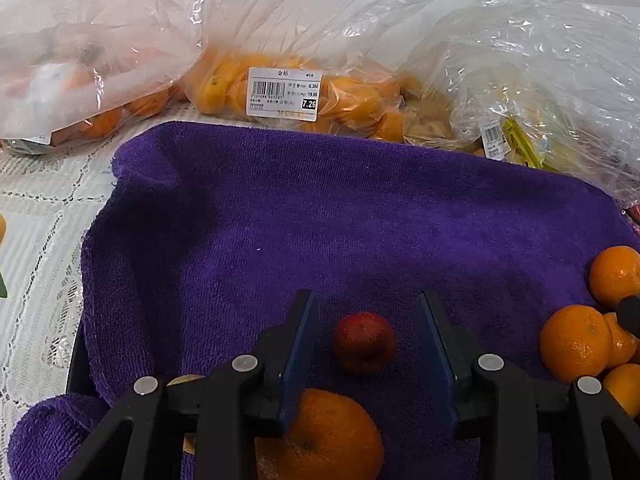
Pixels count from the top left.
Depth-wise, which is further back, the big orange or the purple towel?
The purple towel is the more distant one.

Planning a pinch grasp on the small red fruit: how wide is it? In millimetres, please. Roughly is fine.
24 mm, roughly.

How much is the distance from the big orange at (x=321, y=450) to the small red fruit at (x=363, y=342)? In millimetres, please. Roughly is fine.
They're about 47 mm apart.

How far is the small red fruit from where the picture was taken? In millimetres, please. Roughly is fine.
Around 118 mm.

